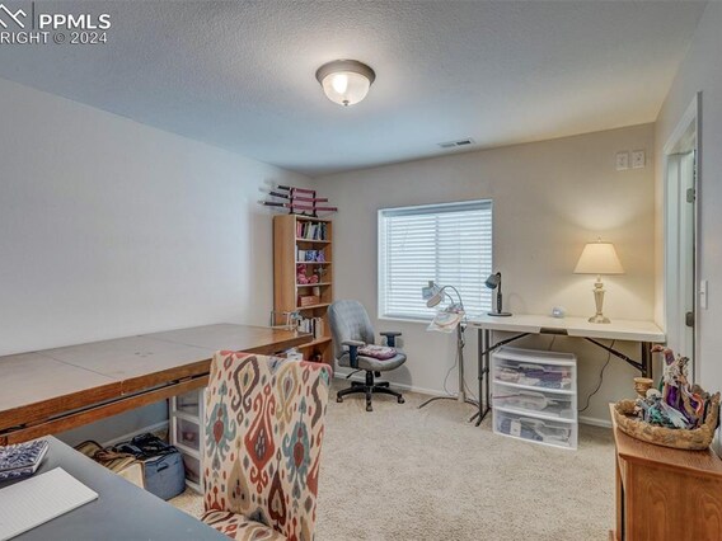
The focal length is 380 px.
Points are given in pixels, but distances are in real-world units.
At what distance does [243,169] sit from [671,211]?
3496mm

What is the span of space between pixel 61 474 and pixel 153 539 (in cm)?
43

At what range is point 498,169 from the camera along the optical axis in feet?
11.6

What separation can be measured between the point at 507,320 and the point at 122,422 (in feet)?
9.93

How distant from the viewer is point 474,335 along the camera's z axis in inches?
145

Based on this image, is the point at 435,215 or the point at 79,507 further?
the point at 435,215

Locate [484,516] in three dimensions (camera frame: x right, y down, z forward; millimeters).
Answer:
(651, 1292, 1978)

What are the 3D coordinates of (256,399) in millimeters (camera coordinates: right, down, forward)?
(-347, 427, 1242)

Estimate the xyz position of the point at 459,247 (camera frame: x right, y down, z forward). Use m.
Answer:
(1.01, -0.24, 3.85)

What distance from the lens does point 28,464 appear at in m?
1.00

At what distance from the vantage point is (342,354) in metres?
3.59

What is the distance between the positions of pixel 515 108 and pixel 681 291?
5.21 feet

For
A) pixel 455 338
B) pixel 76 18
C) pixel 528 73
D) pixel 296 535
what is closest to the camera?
pixel 296 535

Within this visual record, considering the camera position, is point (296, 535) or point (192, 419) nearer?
point (296, 535)

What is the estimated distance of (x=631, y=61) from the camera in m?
2.06

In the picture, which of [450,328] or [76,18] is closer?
[76,18]

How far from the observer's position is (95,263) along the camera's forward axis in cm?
263

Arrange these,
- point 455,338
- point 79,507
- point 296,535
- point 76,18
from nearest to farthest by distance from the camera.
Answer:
point 79,507
point 296,535
point 76,18
point 455,338

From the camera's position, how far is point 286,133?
10.3 feet

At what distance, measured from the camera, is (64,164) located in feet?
8.10

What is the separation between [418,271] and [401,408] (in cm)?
143

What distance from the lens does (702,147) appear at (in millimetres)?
1679

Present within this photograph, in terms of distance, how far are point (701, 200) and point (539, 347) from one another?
189 cm
